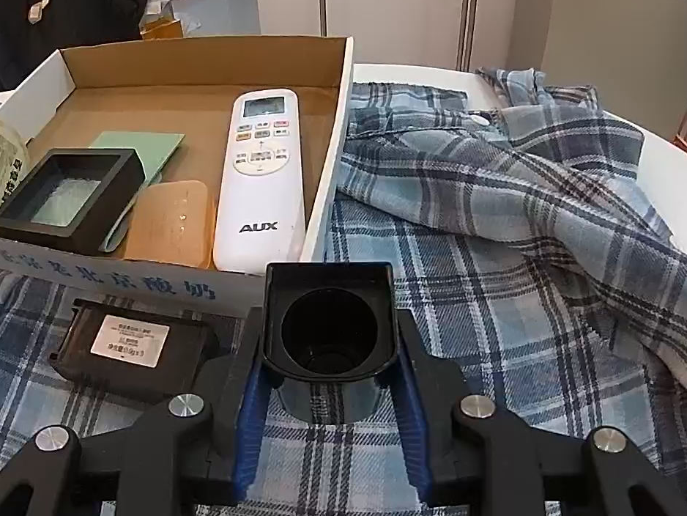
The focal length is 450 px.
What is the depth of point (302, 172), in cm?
24.9
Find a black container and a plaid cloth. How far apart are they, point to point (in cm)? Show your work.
Black container: pixel (328, 338), depth ≈ 11.9 cm
Plaid cloth: pixel (540, 273), depth ≈ 19.8 cm
Difference across the image ≈ 10.3 cm
Depth difference = 19.8 - 11.9 = 7.9 cm
Distance = sqrt(difference across the image^2 + depth difference^2) = sqrt(10.3^2 + 7.9^2) = 13.0 cm
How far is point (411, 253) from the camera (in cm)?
21.6
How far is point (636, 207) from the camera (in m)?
0.182
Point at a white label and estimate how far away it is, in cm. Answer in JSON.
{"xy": [137, 342], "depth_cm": 16.2}
